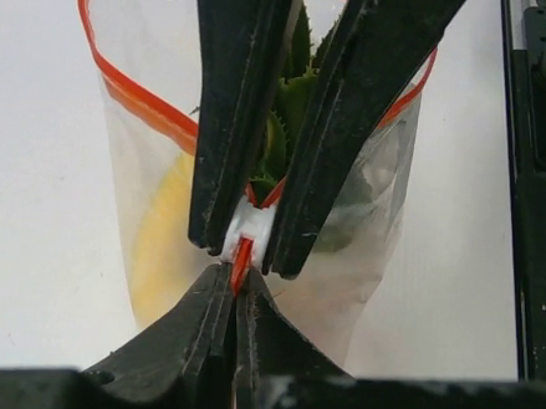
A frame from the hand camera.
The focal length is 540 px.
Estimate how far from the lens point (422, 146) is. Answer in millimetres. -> 457 mm.
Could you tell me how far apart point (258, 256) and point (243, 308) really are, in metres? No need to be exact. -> 0.02 m.
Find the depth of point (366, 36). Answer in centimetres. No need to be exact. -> 9 cm.
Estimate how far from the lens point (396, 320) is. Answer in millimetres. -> 371 mm.
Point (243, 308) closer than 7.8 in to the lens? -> Yep.
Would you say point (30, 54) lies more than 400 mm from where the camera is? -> Yep.
